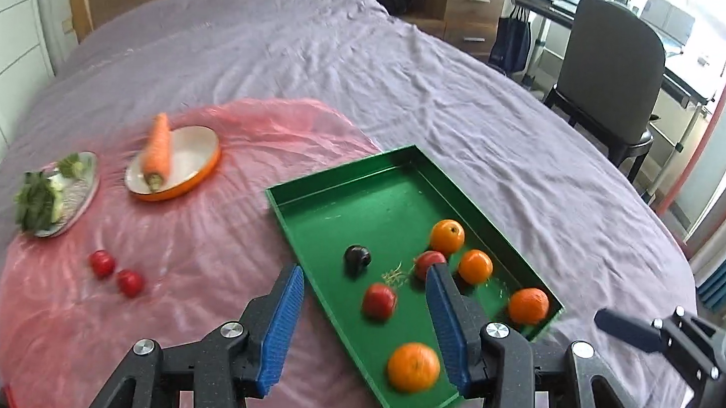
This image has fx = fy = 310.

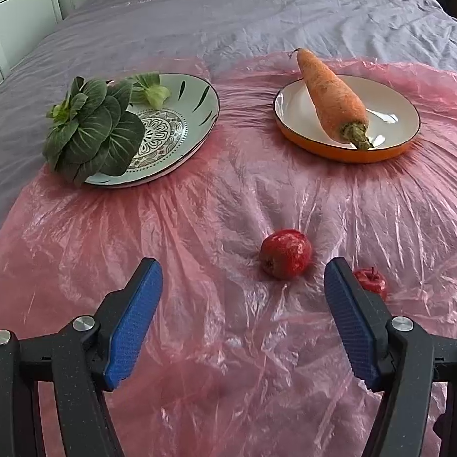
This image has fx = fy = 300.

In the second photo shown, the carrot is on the right.
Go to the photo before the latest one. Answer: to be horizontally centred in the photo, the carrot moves right.
